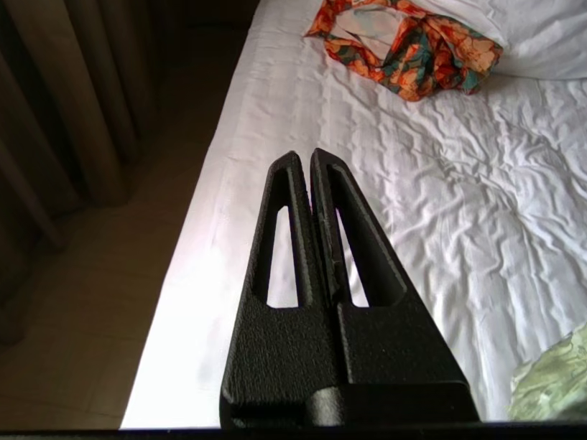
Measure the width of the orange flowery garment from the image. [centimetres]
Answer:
19.5 cm
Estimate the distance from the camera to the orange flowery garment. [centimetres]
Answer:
103.3 cm
